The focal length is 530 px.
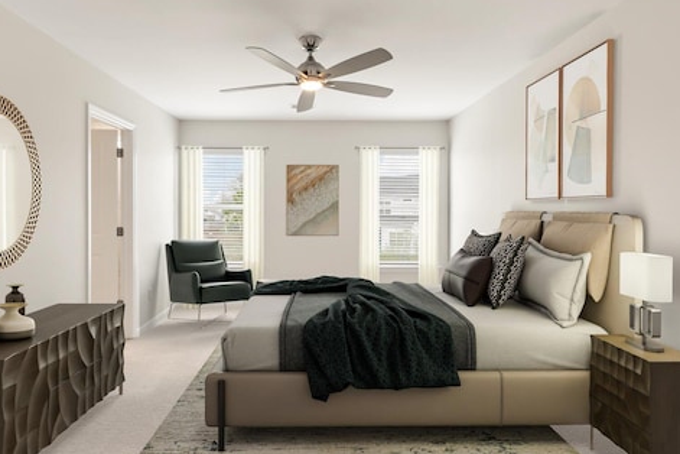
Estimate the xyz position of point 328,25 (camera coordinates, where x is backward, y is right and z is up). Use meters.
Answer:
(-3.49, -0.08, 1.34)

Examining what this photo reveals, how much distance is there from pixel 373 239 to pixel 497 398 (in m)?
4.25

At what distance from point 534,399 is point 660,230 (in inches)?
44.8

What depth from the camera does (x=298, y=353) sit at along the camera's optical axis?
3.01 metres

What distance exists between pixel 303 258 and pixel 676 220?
5049mm

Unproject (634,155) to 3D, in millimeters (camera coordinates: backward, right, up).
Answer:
(-3065, 1687, 411)

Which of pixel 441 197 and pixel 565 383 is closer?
pixel 565 383

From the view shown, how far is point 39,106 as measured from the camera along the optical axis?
357 centimetres

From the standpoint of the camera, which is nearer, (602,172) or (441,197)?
(602,172)

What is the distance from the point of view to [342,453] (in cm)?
291

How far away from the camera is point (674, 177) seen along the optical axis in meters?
2.72

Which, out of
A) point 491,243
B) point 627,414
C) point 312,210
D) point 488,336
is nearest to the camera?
point 627,414

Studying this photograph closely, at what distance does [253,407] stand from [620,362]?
1926 millimetres

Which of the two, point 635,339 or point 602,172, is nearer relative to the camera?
point 635,339

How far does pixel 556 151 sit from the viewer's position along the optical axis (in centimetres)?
398

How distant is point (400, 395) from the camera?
3005mm

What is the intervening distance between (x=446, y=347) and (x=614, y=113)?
1.76 m

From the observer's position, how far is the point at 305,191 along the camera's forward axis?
23.6ft

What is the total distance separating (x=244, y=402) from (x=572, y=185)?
8.60ft

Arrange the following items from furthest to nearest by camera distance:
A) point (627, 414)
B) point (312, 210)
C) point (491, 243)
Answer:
point (312, 210) → point (491, 243) → point (627, 414)

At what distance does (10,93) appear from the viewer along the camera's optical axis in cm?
322

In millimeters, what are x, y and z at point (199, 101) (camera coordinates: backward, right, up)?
(-5912, -1580, 1408)

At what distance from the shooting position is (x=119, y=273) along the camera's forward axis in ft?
17.8
